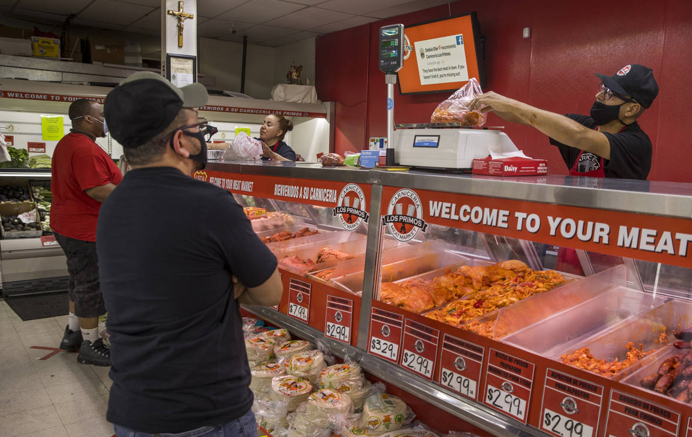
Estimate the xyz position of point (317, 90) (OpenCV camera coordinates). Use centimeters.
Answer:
(-48, -217, 875)

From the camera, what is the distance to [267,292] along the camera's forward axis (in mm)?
1411

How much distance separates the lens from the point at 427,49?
20.4 feet

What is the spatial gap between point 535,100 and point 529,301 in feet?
13.7

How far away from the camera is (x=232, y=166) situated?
3.22 meters

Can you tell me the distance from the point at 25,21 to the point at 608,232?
30.0 ft

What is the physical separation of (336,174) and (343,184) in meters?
0.07

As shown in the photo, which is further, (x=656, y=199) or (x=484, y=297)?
(x=484, y=297)

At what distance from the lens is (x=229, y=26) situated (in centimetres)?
790

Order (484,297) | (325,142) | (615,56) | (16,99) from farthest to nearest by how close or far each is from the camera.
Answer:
(325,142) → (16,99) → (615,56) → (484,297)

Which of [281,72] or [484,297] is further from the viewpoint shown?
[281,72]

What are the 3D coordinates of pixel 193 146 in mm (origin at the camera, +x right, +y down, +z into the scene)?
(-421, -199, 1423)

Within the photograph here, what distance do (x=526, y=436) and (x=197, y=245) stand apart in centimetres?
105

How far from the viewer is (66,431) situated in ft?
10.1

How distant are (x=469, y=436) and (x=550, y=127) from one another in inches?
45.4

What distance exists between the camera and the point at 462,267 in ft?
7.43

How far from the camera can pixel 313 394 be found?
88.2 inches

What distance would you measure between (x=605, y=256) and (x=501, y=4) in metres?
4.53

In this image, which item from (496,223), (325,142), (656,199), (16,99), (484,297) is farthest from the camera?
(325,142)

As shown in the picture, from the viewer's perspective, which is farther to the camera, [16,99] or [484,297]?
[16,99]

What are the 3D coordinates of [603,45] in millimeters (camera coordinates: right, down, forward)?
(2404, -1614, 4791)

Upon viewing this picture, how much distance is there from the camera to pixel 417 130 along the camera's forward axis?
6.93 feet

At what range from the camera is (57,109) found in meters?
6.56
